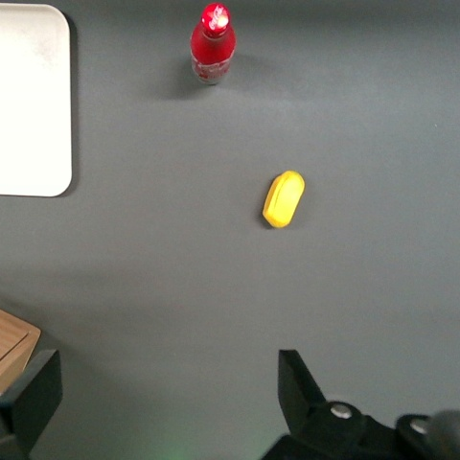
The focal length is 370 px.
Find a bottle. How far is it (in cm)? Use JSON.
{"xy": [213, 38], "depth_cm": 36.6}
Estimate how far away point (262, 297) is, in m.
0.58
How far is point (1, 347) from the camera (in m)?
0.52
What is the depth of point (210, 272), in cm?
57.6
